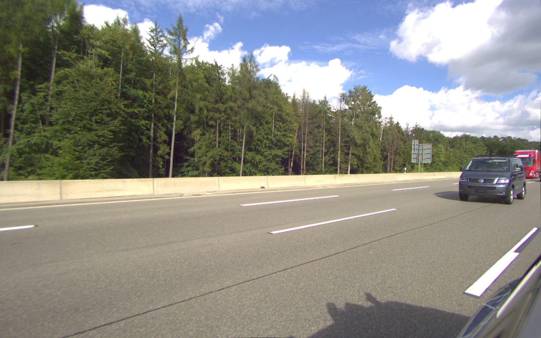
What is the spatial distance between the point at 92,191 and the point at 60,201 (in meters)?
1.34

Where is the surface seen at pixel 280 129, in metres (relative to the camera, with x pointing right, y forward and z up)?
(2.44, 50.60, 6.36)

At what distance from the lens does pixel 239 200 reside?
1153 centimetres

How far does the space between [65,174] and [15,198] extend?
21608mm

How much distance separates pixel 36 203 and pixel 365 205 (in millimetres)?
11867

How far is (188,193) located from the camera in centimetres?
1399

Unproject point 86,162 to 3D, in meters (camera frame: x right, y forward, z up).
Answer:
(-19.99, 31.07, 0.32)

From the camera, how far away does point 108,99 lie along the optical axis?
105 feet

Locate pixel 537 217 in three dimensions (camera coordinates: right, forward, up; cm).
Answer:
(815, 843, -151)

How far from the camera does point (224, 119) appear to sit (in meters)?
48.0

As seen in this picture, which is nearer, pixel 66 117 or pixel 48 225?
pixel 48 225

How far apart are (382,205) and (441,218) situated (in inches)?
103

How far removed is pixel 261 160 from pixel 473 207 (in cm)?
4075

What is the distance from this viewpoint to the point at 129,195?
40.2 feet

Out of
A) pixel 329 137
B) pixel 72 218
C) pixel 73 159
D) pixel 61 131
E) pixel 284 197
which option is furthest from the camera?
pixel 329 137

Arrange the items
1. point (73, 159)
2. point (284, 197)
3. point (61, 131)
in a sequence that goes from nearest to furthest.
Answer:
point (284, 197) → point (73, 159) → point (61, 131)

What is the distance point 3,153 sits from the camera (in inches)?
1105

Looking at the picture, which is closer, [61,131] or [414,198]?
[414,198]

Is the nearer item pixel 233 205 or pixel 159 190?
pixel 233 205

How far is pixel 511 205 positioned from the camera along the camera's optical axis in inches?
439

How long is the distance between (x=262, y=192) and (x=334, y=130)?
2014 inches

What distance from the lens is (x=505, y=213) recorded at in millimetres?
8988

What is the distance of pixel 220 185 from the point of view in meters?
15.5
